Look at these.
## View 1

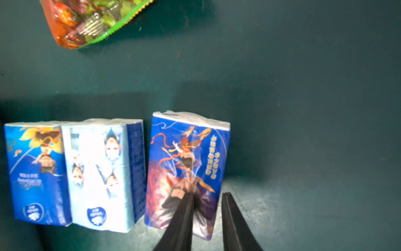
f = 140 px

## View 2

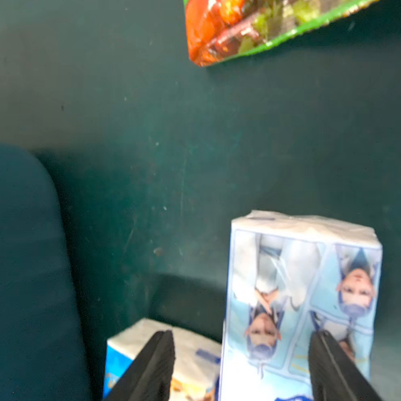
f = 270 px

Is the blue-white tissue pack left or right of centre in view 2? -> Right.
